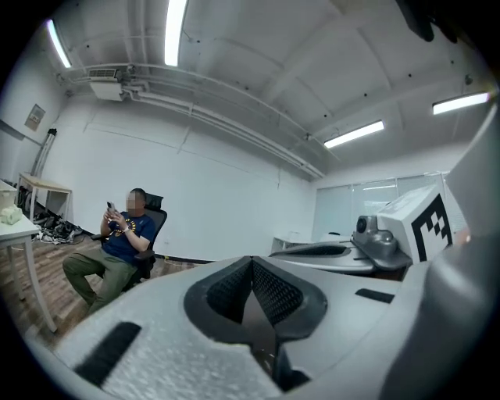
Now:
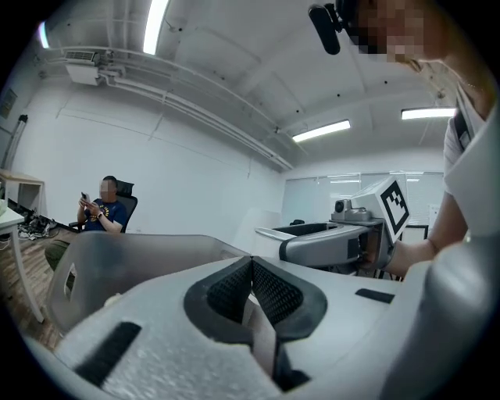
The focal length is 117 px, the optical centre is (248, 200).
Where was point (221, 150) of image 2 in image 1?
[250, 161]
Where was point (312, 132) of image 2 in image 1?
[344, 136]
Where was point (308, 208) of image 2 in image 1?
[341, 219]
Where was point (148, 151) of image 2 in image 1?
[177, 164]
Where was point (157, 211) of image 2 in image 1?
[186, 223]
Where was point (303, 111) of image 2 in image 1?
[331, 115]
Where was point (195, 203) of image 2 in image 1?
[225, 216]
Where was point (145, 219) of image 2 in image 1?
[174, 232]
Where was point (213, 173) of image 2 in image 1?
[243, 185]
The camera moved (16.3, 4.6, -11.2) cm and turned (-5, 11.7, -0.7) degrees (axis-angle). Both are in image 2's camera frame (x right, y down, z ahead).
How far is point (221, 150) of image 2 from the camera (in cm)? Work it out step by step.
Match in image 1: (250, 161)
Lens distortion: small
Corrected for the turn = (250, 161) rotated by (5, -11.7, 0.7) degrees = (226, 148)
Shift in x = 226 - 221 = 5 px, too small to triangulate
Depth by eye: about 264.3 cm
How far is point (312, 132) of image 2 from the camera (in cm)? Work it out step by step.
Match in image 1: (344, 136)
Lens distortion: too large to triangulate
Depth by eye: about 194.0 cm
